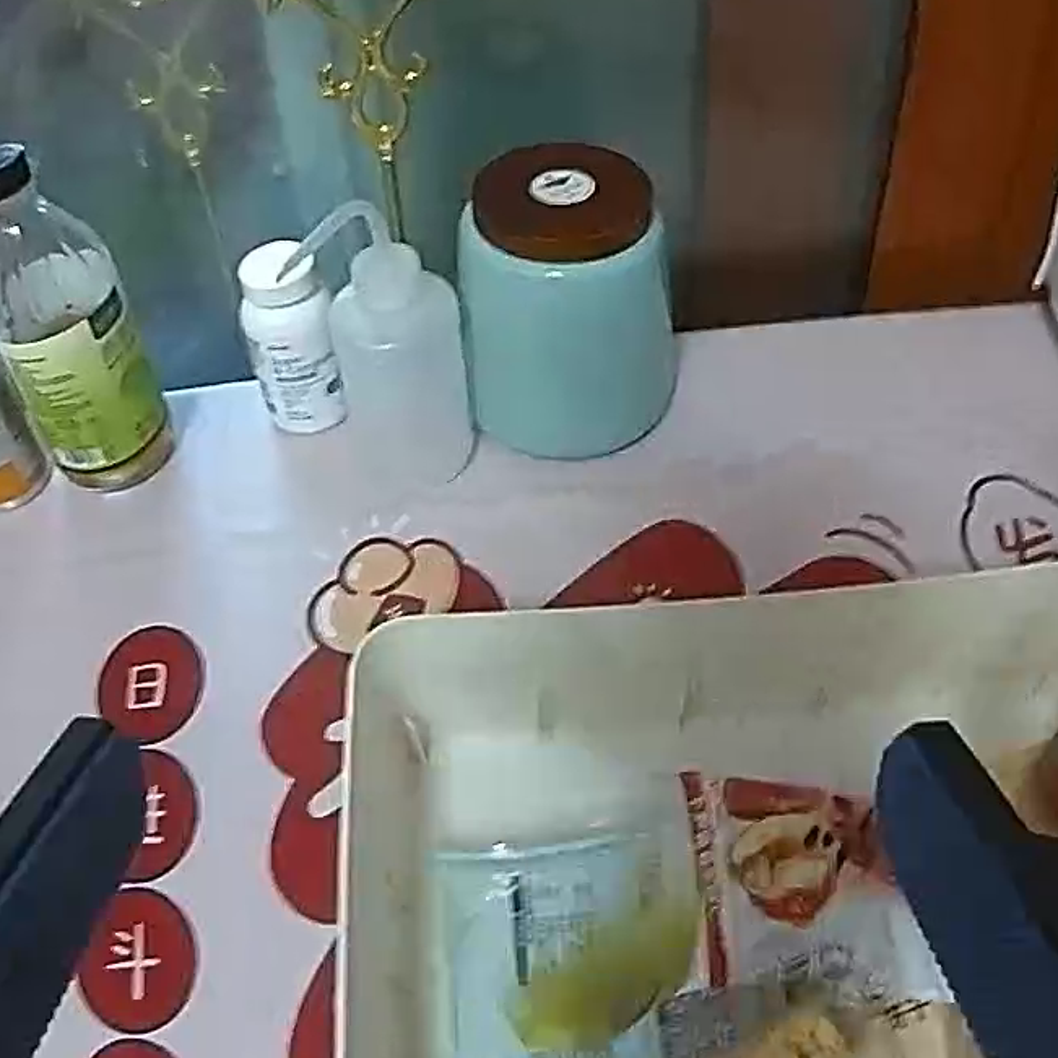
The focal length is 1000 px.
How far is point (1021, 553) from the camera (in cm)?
46.0
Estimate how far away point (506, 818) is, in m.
0.39
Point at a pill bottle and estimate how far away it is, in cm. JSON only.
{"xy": [290, 335], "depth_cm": 49.2}
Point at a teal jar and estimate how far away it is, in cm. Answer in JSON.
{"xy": [566, 304], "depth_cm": 44.7}
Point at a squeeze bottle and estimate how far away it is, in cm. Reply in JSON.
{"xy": [400, 353], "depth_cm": 45.5}
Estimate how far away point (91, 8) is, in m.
0.44
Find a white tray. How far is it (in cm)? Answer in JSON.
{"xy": [377, 824], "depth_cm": 33.8}
